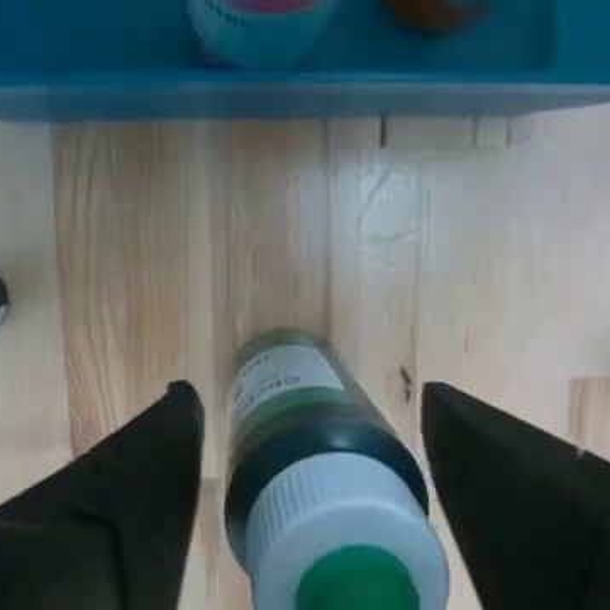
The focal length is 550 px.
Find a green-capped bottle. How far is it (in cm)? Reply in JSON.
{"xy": [331, 483], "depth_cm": 7.4}
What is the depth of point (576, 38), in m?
0.144
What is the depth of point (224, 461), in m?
0.170
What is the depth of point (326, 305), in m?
0.163
